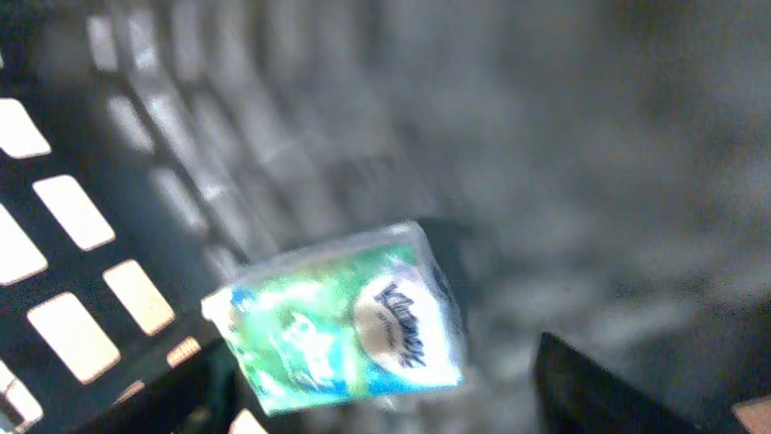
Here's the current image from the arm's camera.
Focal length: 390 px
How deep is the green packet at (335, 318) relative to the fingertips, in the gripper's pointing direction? 2.3 centimeters
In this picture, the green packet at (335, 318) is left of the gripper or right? left
